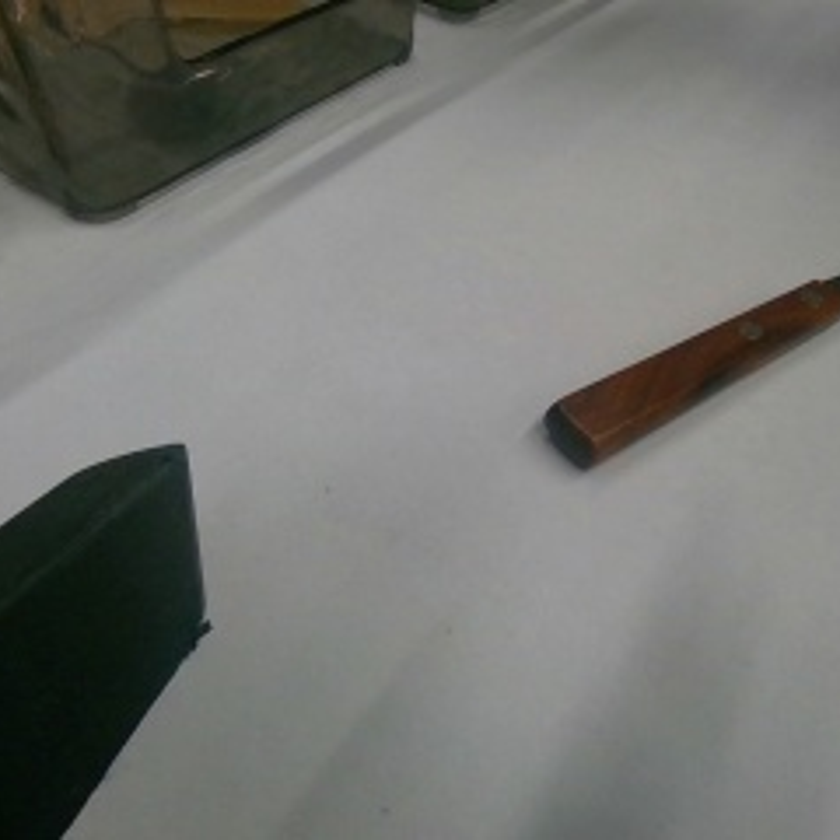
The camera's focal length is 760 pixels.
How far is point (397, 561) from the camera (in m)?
0.149
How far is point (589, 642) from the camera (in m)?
0.143
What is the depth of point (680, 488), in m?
0.169
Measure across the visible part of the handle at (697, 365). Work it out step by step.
Real size ≈ 1.4 cm
Edges: (685, 341), (710, 391)
Size in the image = √((710 − 685)² + (391 − 341)²) = 56 px
